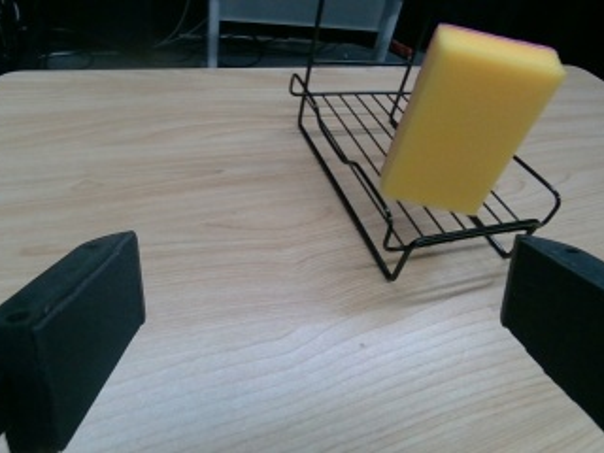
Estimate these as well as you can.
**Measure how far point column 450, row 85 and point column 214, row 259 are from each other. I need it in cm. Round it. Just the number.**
18

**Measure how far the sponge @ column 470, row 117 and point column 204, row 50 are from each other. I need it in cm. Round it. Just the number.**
180

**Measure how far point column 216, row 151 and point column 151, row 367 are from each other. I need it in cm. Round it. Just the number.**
20

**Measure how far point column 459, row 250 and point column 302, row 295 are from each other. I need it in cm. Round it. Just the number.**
14

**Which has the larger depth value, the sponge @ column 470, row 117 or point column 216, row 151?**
point column 216, row 151

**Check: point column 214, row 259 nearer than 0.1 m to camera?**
No.

